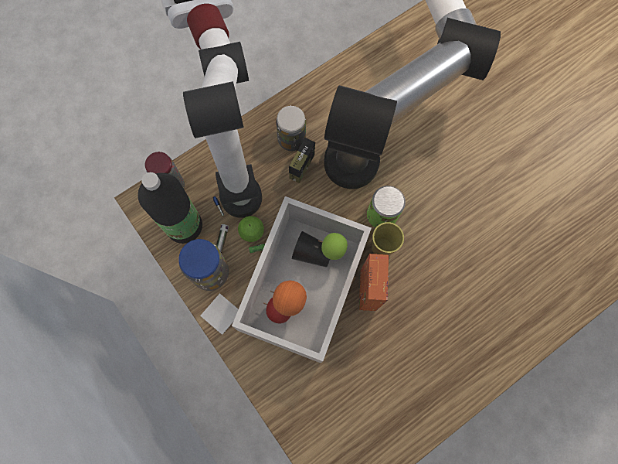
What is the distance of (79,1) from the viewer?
2324mm

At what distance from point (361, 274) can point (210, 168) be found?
17.62 inches

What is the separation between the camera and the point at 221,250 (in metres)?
1.292

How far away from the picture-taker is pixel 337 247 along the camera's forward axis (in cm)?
119.4

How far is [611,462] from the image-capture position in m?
1.897

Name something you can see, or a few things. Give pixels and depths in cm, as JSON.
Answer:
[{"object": "bottle", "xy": [170, 206], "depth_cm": 107.9}, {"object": "can", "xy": [385, 206], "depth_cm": 122.7}, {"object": "tile", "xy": [220, 314], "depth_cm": 126.4}, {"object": "battery", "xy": [222, 237], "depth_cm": 129.7}]

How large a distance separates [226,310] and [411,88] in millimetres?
626

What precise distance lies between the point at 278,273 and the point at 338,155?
1.004 feet

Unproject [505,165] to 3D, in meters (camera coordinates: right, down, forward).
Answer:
(0.485, -0.165, 1.375)

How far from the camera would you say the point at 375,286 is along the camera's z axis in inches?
43.88

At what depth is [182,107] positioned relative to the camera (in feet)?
7.245

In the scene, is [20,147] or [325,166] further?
[20,147]

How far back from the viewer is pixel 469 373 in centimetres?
124.5

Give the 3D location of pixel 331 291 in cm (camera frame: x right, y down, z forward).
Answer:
(5.2, 13.6, 128.4)

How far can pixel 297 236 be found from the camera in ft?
4.318

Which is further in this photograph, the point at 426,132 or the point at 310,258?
the point at 426,132

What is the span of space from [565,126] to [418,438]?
33.27 inches

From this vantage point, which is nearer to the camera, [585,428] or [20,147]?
[585,428]
